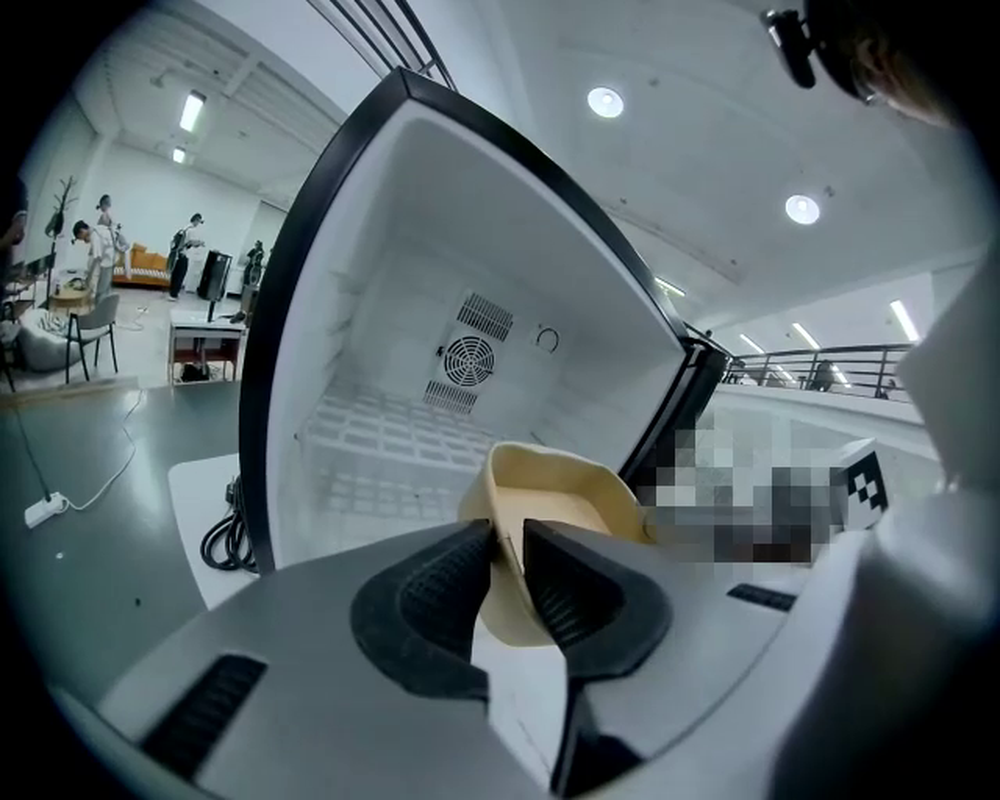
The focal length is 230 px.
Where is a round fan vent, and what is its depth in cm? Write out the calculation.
Position in the image: (471, 353)
Edge pixels: (468, 336), (468, 385)
Span in pixels = 385 - 336 = 49 px
Real span ≈ 7.5 cm
Distance from the camera = focal length · real span / span in pixels = 230 · 7.5 / 49 = 35.2 cm
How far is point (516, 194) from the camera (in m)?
0.13
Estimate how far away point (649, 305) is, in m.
0.20
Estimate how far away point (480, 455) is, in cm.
28.2
